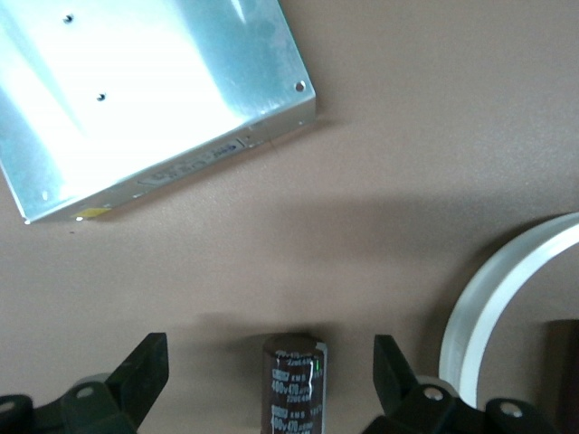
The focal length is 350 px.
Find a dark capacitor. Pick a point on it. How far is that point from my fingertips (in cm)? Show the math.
Where the fingertips would meet: at (270, 353), depth ~ 16.4 cm
Dark capacitor: at (294, 384), depth ~ 14.8 cm
Forward = object depth - fingertip depth = 14.8 - 16.4 = -1.6 cm
Right of the fingertips ~ 1.1 cm
Down from the fingertips ~ 0.7 cm
Total distance = sqrt(forward**2 + right**2 + down**2) = sqrt((-1.6)**2 + 1.1**2 + 0.7**2) = 2.1 cm
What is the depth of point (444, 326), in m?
0.174
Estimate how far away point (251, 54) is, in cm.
13.4
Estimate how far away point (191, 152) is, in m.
0.140
